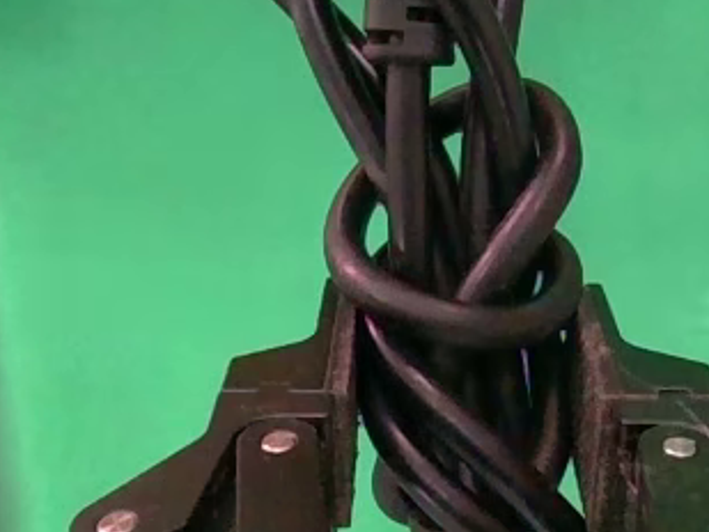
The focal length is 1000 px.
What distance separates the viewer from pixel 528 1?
0.338 metres

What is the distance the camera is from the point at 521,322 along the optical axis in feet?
0.468

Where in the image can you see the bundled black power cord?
[446, 299]

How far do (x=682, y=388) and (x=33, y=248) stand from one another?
32.2 centimetres

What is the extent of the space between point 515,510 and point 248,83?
25.6cm

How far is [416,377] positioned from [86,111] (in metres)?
0.277

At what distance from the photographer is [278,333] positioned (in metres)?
0.381

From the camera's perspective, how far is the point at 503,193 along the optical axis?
14.8 cm

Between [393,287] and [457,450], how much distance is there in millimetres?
26

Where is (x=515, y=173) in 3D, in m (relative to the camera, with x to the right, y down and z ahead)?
(0.024, -0.013, 0.146)

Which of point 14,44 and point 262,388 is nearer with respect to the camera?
point 262,388

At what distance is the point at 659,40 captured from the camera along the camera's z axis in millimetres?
328

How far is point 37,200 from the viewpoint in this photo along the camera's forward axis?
39.9 cm

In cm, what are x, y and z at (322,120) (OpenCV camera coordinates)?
(-1.1, -5.2, 36.4)

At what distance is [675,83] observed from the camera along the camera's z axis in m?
0.329

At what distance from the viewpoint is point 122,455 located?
0.407 m
